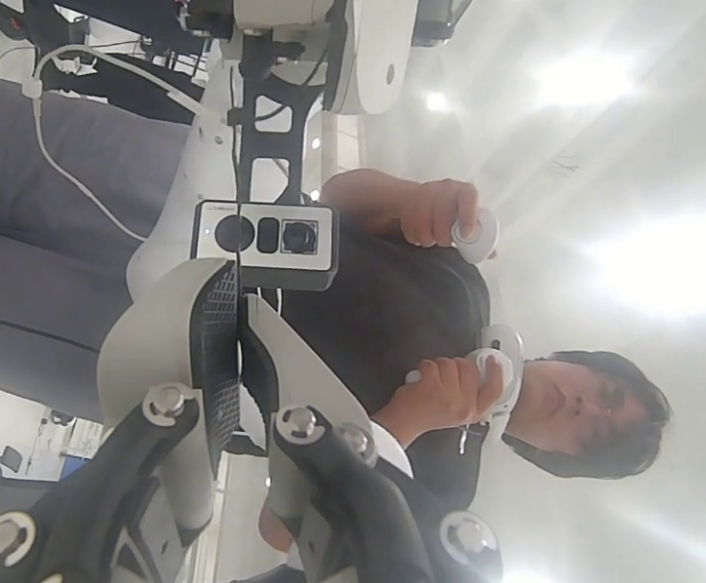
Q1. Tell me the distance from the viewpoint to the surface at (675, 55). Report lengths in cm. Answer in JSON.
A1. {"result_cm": 342.2}

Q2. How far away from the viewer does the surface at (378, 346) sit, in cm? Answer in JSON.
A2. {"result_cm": 68.5}

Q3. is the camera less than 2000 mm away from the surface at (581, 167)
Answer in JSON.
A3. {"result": false}

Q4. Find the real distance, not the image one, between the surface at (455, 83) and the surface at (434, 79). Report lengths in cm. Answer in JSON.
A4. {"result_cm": 41.6}

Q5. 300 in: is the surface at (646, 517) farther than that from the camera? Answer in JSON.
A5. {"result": false}

